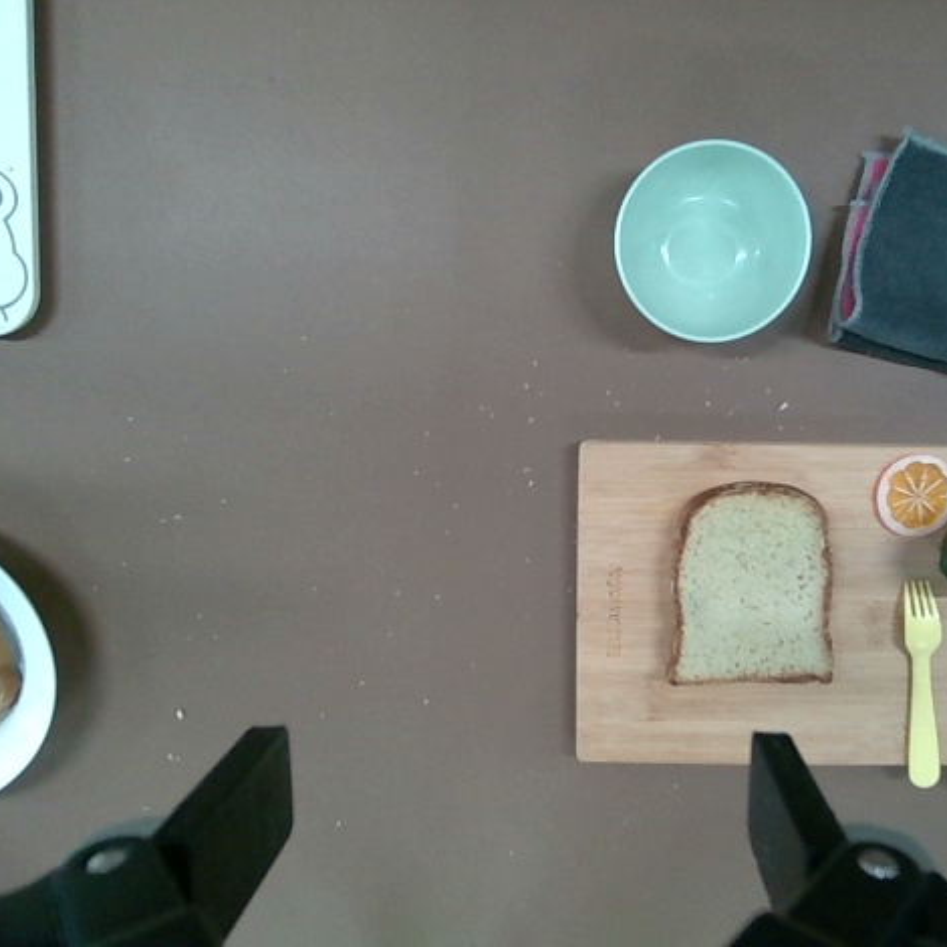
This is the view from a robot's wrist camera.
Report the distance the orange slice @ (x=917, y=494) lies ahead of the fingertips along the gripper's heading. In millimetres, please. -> Along the tool axis, the orange slice @ (x=917, y=494) sits beyond the tool tip by 369 millimetres.
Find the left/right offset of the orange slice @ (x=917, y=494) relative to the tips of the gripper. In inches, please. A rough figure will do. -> Taken left-right from the claw, the orange slice @ (x=917, y=494) is located 10 inches to the right.
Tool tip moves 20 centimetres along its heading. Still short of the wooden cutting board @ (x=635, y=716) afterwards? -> yes
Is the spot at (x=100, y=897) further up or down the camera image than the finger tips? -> The spot at (x=100, y=897) is further down in the camera image.
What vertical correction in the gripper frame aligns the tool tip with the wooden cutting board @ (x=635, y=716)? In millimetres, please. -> The TCP, moving up or down in the gripper's frame to center on the wooden cutting board @ (x=635, y=716), needs to go 169 millimetres down.
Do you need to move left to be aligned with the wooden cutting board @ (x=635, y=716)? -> no
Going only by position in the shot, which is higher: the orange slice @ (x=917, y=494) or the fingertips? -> The orange slice @ (x=917, y=494) is higher in the shot.
